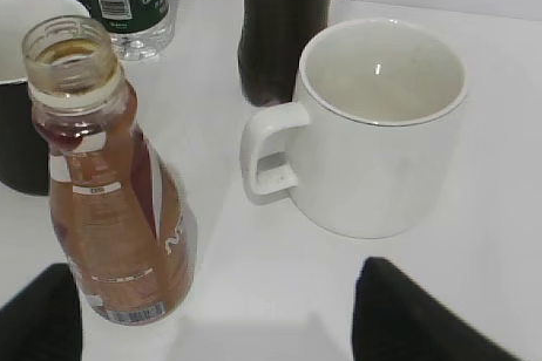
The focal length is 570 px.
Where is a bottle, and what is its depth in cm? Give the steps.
Position in the image: (112, 209)
Opposite edges: (51, 179), (159, 159)
Apparent span = sqrt((159 - 51)^2 + (179 - 159)^2) = 110 px
Real span: about 4.1 cm
Distance = focal length * real span / apparent span = 570 * 4.1 / 110 = 21.2 cm
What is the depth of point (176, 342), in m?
0.266
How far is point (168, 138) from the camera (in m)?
0.348
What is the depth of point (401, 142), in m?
0.248
